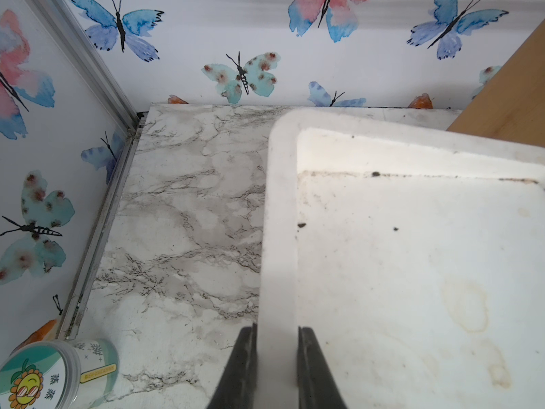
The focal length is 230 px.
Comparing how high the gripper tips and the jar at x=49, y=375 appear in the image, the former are higher.
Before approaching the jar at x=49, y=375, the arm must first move 8.9 inches to the left and 6.3 inches down.
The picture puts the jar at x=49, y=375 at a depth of 9.1 inches.
